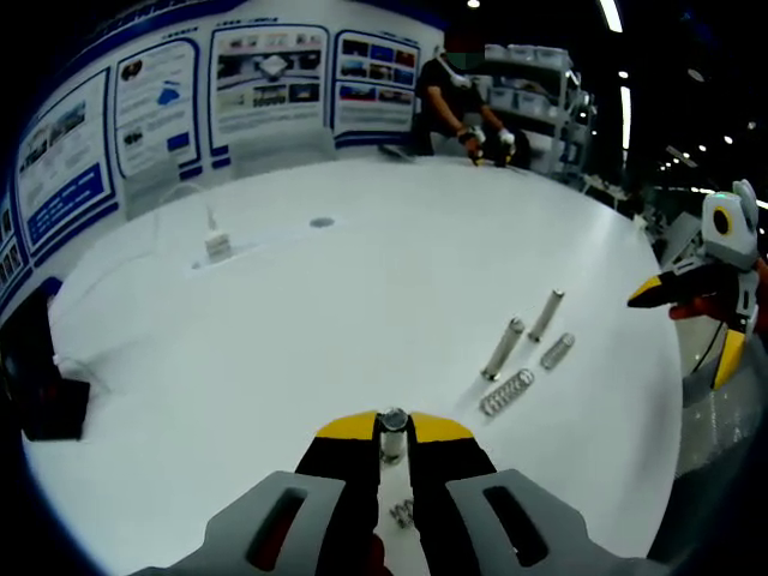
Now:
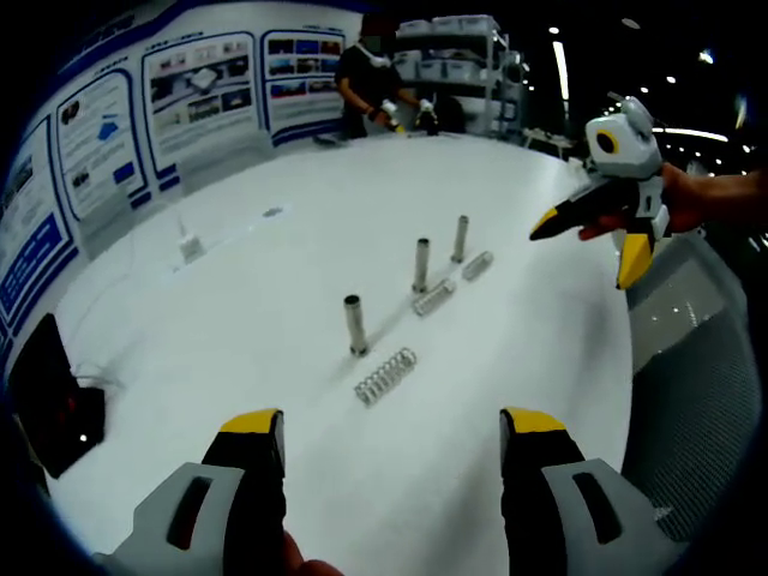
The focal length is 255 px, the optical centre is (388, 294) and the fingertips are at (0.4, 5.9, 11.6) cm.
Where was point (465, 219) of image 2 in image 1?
[557, 296]
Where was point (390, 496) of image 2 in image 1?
out of view
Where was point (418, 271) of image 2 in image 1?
[495, 357]
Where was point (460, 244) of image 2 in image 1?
[544, 322]
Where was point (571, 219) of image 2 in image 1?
[670, 293]
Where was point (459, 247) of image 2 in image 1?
[541, 325]
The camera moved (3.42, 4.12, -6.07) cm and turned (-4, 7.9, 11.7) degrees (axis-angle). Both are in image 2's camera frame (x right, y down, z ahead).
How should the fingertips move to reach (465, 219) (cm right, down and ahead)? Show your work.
Same point in image 1: (557, 296)
Lens distortion: too large to triangulate
Depth by eye ~ 26.5 cm
Right of the camera ~ 8.5 cm
Down from the camera ~ -8.3 cm
From the fingertips = (right, down, depth) - fingertips = (8.5, -8.3, 26.5) - (0.4, 5.9, 11.6) = (8.1, -14.2, 14.9) cm
Would the fingertips close on that exact spot? no
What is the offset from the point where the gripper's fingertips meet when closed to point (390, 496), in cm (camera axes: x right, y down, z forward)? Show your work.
Same point in image 1: out of view, so can't triangulate
Depth by eye ~ 12.2 cm
Right of the camera ~ 0.2 cm
Down from the camera ~ 12.6 cm
From the fingertips = (right, down, depth) - fingertips = (0.2, 12.6, 12.2) - (0.4, 5.9, 11.6) = (-0.2, 6.7, 0.6) cm
Would the fingertips close on that exact spot? no
